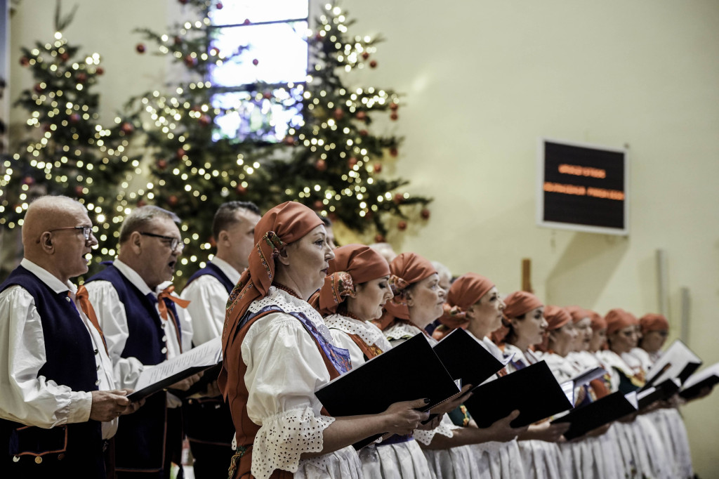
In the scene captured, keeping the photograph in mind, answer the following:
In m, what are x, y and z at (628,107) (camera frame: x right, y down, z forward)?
(2.73, -1.34, 7.70)

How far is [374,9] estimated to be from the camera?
26.5 feet

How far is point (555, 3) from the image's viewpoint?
25.7 ft

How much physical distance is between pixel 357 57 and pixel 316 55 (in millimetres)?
431

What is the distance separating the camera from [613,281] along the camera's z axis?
759 centimetres

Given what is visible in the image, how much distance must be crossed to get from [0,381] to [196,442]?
129 centimetres

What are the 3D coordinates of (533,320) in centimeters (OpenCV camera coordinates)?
(101, 47, 440)

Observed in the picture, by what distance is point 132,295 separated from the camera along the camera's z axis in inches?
126

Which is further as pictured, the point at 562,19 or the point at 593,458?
the point at 562,19

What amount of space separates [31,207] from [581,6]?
6534mm

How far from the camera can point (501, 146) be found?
25.5 ft

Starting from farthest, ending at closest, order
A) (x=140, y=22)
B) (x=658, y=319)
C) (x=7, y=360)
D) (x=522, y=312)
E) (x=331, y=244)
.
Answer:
(x=140, y=22), (x=658, y=319), (x=522, y=312), (x=331, y=244), (x=7, y=360)

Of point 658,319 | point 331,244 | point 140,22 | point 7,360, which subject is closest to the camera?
point 7,360

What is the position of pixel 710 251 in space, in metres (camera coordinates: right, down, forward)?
(3.45, 0.12, 7.47)

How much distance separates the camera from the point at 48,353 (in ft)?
8.41

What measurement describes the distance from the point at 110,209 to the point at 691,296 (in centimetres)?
572

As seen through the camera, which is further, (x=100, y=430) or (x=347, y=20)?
(x=347, y=20)

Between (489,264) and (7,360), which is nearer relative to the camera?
(7,360)

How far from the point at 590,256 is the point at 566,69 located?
1.92 meters

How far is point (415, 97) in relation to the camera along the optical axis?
7973 mm

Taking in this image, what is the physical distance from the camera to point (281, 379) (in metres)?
1.93

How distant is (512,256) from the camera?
7656 mm

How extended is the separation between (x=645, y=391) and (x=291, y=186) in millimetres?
3776
